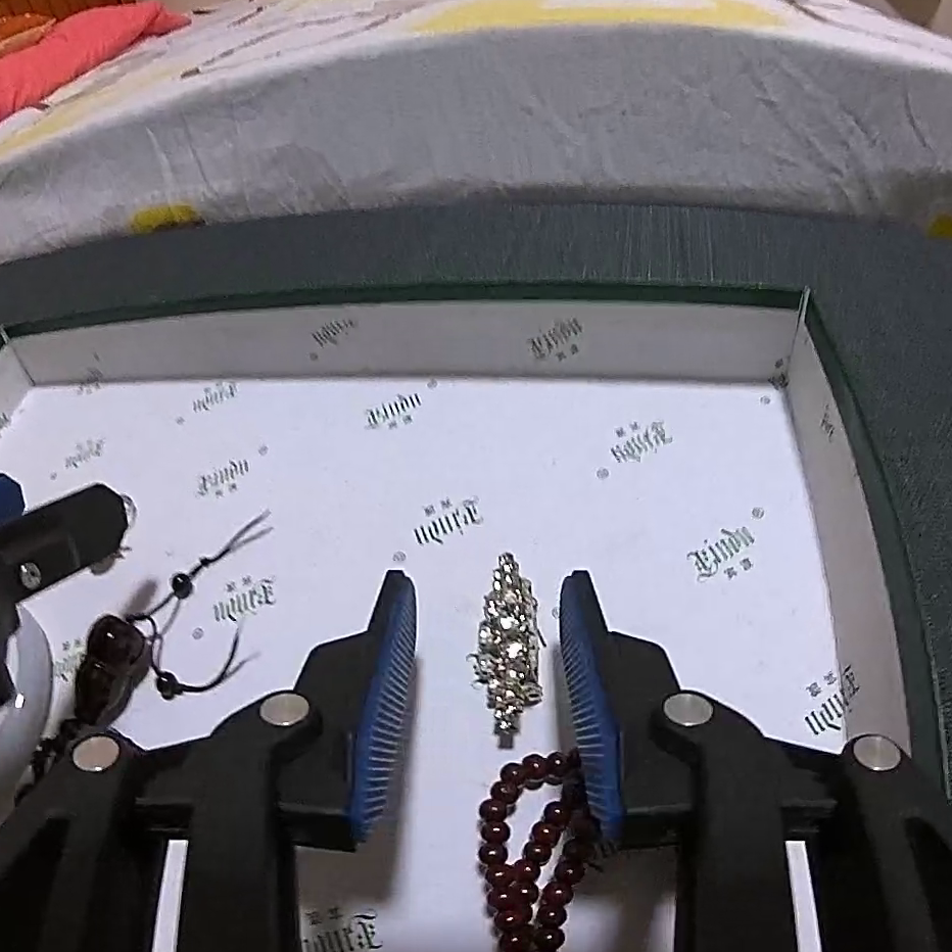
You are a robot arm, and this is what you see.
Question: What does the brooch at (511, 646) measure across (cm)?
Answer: 1.5 cm

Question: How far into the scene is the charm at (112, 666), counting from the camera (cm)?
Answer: 13.5 cm

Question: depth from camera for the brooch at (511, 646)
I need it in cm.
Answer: 13.9 cm

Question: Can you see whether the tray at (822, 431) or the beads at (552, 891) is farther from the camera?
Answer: The tray

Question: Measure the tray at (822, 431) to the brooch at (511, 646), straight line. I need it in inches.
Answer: 3.9 in

